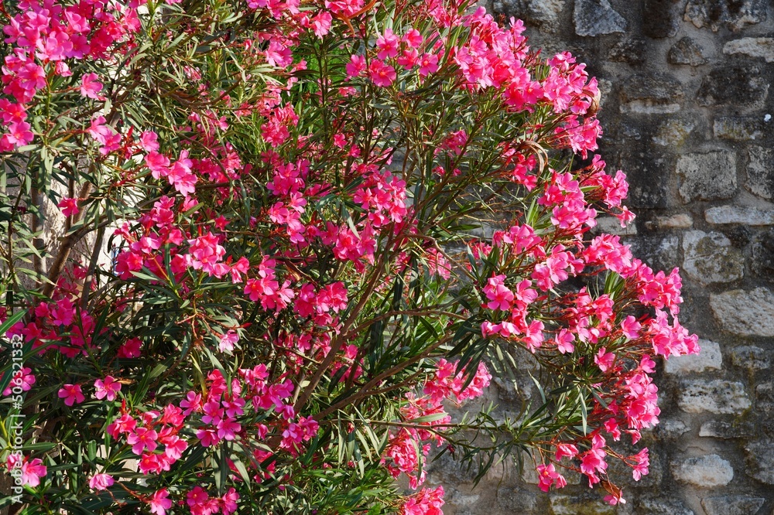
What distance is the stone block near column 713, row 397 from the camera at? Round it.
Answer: 252 cm
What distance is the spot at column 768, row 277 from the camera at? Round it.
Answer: 251 cm
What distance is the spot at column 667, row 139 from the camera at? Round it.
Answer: 255 cm
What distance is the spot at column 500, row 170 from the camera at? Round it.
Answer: 173 cm
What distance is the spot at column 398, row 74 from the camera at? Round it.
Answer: 171 cm
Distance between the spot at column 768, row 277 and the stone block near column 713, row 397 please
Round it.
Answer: 30 cm
